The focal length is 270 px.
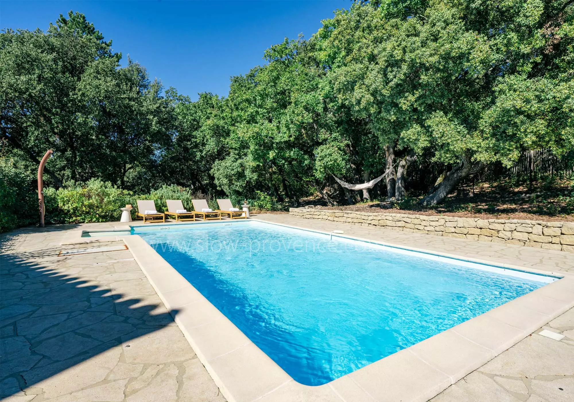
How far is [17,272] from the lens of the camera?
446 cm

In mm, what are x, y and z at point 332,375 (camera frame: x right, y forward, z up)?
(454, 2707, -1753)

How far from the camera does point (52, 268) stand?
4.71 meters

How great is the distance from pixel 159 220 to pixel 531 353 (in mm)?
12773

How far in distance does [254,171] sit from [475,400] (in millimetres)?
15301

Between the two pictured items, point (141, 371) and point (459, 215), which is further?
point (459, 215)

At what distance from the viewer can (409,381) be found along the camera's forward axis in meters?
1.94

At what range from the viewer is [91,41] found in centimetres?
1805

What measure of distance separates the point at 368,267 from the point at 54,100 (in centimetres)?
1821

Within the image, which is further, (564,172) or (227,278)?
(564,172)

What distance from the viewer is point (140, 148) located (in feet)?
60.3

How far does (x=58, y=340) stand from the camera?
250 centimetres

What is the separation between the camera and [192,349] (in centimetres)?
237

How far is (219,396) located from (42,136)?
1919 cm

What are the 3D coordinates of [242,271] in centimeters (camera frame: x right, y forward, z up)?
(-96, 587, -153)

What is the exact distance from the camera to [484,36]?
816 centimetres

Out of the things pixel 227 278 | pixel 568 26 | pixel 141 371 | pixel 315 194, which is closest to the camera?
pixel 141 371

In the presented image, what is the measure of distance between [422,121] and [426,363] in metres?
9.27

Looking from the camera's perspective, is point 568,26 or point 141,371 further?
point 568,26

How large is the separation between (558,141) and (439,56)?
13.0ft

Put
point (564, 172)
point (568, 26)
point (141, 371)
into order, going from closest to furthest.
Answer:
1. point (141, 371)
2. point (568, 26)
3. point (564, 172)

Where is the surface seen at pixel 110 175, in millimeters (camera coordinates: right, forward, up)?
(-13018, 19938, 1899)

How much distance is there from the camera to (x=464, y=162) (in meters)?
10.6
